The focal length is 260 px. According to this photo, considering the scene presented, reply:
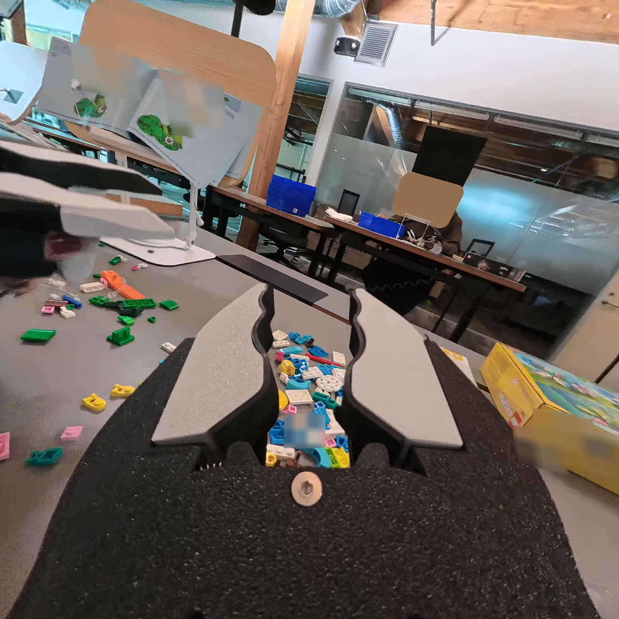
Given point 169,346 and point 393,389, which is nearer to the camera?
point 393,389

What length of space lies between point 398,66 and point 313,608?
445.5cm

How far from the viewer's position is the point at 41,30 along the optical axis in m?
4.60

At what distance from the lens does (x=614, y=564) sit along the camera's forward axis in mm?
201

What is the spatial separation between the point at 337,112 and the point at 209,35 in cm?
389.7

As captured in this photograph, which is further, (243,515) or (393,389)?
(393,389)

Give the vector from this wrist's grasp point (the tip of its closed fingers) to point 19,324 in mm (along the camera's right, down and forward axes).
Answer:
(-257, 23, 86)

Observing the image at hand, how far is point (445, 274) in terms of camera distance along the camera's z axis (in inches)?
59.92

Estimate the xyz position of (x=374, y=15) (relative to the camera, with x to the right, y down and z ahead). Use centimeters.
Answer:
(77.5, -350.8, 309.7)

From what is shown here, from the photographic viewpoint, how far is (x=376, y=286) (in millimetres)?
1702

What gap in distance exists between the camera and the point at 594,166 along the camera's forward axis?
275.7 cm

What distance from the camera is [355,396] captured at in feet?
0.23

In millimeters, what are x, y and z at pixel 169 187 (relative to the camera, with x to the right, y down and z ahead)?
(-1957, -1705, 3628)

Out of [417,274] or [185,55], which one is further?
[417,274]

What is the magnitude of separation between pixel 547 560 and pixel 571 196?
13.862 ft

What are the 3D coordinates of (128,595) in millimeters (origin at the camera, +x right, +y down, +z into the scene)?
(-26, 42, 38)

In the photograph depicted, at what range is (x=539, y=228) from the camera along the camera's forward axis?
304.4cm

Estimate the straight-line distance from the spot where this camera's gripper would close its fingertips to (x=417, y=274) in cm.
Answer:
162.9

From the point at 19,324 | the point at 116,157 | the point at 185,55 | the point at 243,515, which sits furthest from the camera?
the point at 116,157

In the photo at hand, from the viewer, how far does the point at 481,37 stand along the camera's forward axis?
2.80 metres

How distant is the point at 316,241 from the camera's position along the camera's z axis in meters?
3.77

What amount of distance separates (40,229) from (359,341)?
17.1 centimetres

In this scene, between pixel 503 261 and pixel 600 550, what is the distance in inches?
150.73

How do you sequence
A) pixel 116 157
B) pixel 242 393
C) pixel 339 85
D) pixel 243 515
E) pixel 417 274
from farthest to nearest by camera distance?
pixel 339 85 > pixel 417 274 > pixel 116 157 > pixel 242 393 > pixel 243 515

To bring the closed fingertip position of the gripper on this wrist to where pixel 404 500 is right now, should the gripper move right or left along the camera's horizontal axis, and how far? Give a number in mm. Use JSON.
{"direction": "right", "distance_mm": 17}

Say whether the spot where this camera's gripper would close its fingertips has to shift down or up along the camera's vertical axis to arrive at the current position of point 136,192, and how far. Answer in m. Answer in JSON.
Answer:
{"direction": "up", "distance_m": 0.087}

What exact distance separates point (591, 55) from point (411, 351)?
4400 millimetres
